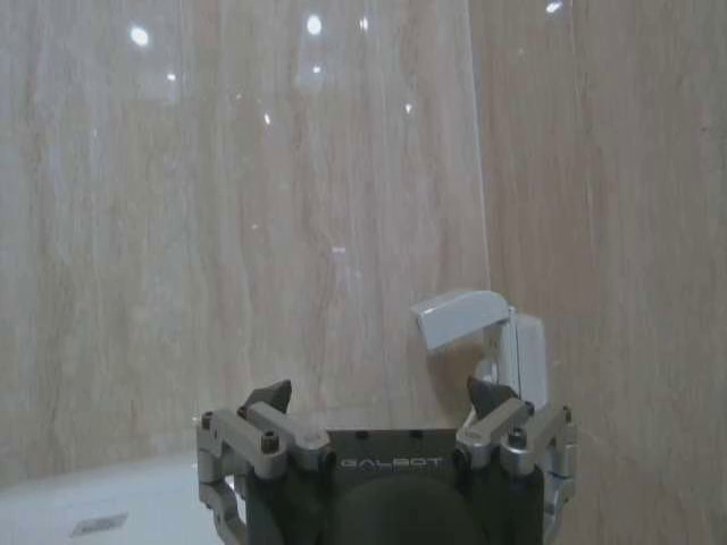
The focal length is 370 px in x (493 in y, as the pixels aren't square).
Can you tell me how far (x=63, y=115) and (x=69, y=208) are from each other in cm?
12.0

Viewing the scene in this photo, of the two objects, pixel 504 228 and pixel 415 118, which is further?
pixel 415 118

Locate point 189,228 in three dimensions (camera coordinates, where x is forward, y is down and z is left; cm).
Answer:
(58.0, -5.5, 28.4)

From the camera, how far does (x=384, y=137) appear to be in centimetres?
61.9

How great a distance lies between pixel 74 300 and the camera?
1.835 ft

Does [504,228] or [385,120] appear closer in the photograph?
[504,228]

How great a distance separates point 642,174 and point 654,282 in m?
0.07

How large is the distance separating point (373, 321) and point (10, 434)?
557 mm

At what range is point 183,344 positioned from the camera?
0.56m

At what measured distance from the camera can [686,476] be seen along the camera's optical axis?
26.6 centimetres

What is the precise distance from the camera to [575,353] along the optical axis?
0.39m

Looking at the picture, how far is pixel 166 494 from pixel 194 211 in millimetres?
340

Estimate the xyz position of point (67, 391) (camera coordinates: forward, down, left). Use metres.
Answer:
(0.546, 0.133, 0.455)

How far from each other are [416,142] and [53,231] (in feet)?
1.94

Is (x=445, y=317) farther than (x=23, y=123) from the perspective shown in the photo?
No

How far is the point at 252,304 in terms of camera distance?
0.57 m

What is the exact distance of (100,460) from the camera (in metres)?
0.54

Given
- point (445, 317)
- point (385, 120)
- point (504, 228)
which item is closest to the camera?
point (445, 317)

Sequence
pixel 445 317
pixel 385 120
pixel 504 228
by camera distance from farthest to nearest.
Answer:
pixel 385 120 → pixel 504 228 → pixel 445 317

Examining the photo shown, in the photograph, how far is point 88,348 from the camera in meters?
0.55

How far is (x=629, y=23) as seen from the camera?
296mm

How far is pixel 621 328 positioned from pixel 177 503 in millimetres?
426

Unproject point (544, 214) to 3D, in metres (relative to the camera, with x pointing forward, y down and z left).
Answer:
(0.435, -0.055, -0.212)
